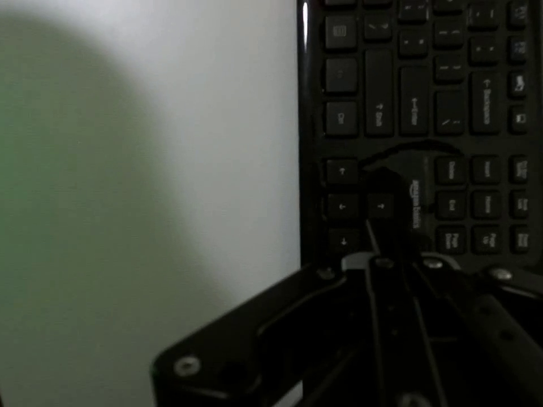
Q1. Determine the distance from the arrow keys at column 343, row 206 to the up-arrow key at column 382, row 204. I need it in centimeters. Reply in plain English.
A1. The actual distance between the arrow keys at column 343, row 206 and the up-arrow key at column 382, row 204 is close to 2.1 cm.

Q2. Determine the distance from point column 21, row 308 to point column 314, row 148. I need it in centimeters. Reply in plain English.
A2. The actual distance between point column 21, row 308 and point column 314, row 148 is close to 18.4 cm.

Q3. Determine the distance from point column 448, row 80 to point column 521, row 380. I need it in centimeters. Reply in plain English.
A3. The actual distance between point column 448, row 80 and point column 521, row 380 is close to 18.2 cm.

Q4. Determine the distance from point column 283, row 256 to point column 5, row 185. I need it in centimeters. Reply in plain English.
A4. The actual distance between point column 283, row 256 and point column 5, row 185 is close to 15.8 cm.

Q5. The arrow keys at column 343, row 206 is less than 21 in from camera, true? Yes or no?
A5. Yes.

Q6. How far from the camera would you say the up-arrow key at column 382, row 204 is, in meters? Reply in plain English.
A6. The up-arrow key at column 382, row 204 has a depth from the camera of 0.221 m.

